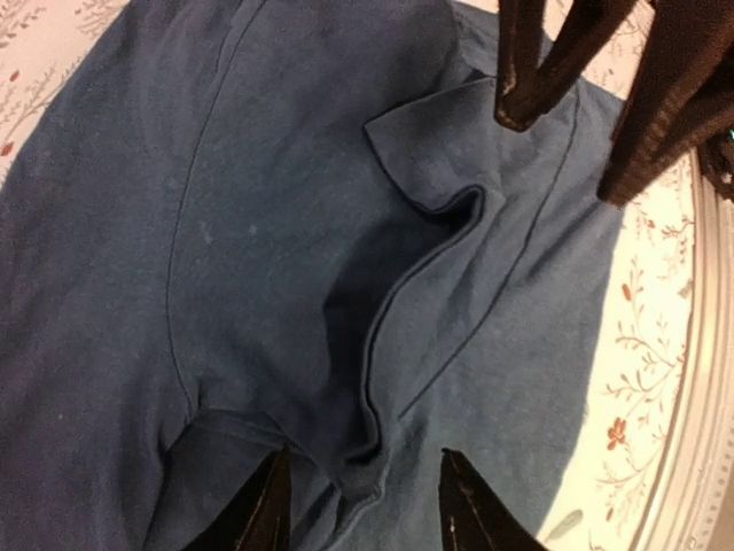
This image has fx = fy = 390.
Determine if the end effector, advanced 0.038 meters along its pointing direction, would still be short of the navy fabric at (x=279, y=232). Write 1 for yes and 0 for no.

1

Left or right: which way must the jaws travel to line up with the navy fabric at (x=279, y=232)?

left

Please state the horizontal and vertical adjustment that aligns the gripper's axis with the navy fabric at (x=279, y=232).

left 0.031 meters, up 0.040 meters

